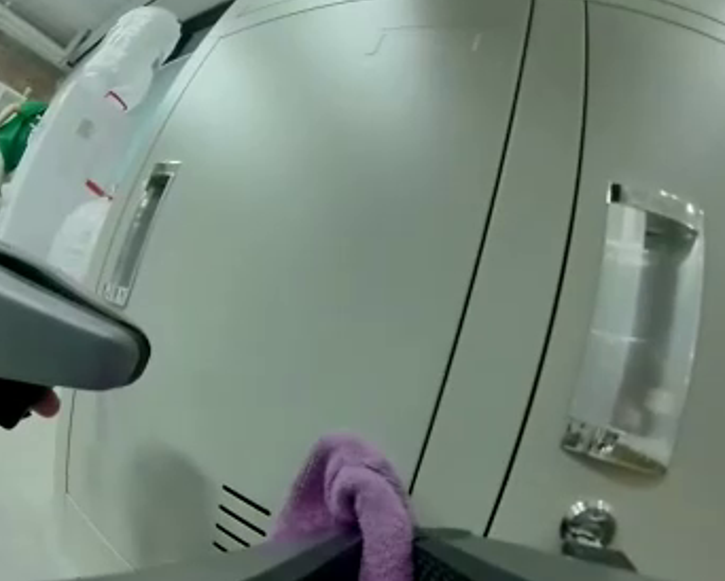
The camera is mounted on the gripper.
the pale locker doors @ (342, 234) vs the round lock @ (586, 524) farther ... The pale locker doors
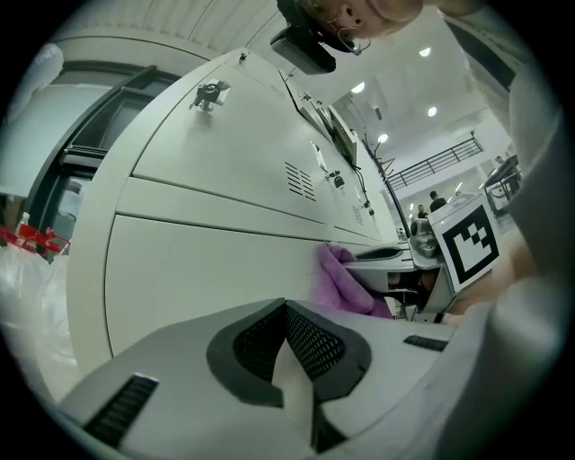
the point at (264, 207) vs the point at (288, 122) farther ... The point at (288, 122)
